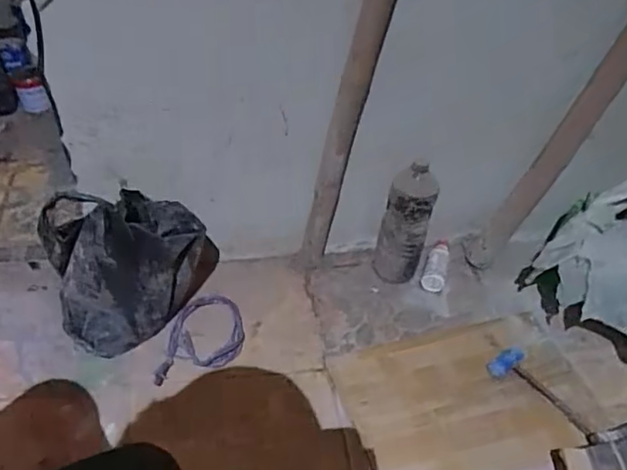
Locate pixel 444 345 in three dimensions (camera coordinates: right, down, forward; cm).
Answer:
(26.8, 23.1, 124.2)

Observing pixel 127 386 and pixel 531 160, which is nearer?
pixel 127 386

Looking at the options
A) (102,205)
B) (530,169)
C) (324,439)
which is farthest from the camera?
(530,169)

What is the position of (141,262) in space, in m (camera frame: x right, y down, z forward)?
(-0.320, 0.051, 1.060)

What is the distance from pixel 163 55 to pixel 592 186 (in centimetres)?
98.4

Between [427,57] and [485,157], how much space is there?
0.940 feet

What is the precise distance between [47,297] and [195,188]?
1.353ft

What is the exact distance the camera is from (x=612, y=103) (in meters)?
1.259

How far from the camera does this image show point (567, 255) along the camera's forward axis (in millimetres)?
1187

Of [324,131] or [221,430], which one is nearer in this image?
[221,430]

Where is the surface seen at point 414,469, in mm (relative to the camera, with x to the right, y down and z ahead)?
(179, 422, 1055)

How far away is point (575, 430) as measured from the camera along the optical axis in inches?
42.95

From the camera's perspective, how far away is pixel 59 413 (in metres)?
1.048

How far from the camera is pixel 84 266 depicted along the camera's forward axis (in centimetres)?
102.9

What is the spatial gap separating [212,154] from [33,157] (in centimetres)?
77.3

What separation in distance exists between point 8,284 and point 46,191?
0.315m

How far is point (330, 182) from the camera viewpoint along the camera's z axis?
1.210 metres

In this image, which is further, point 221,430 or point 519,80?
point 519,80

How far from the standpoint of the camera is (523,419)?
3.632 feet

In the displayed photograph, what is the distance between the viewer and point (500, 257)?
144.1cm

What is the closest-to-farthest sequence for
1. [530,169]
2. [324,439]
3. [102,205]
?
[102,205] < [324,439] < [530,169]

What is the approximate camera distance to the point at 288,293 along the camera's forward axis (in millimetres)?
1338

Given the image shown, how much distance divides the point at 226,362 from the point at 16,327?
0.461m
